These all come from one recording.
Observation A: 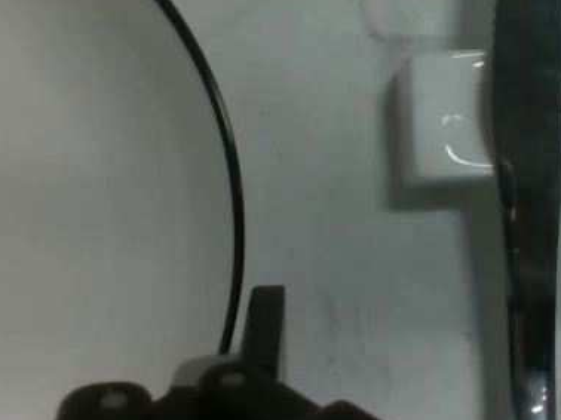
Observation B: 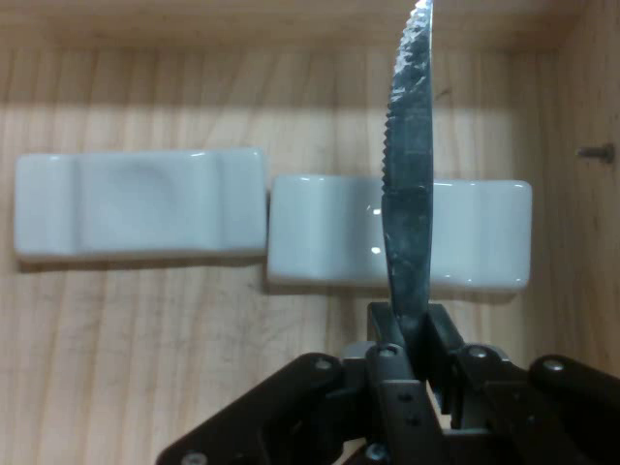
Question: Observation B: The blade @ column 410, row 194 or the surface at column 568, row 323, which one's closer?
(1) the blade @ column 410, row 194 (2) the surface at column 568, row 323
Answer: 1

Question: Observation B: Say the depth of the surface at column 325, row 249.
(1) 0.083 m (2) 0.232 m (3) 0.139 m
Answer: 2

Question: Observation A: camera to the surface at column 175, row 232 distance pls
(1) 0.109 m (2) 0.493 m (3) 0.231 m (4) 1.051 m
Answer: 3

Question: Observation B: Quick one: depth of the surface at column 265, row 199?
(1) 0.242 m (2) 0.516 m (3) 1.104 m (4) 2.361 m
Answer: 1

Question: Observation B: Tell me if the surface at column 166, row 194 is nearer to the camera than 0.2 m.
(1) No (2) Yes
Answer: 1

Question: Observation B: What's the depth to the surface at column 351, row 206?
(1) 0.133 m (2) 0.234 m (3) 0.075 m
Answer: 2

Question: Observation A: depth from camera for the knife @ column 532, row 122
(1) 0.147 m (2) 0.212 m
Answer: 2

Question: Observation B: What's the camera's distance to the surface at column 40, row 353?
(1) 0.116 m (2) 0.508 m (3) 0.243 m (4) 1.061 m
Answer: 3

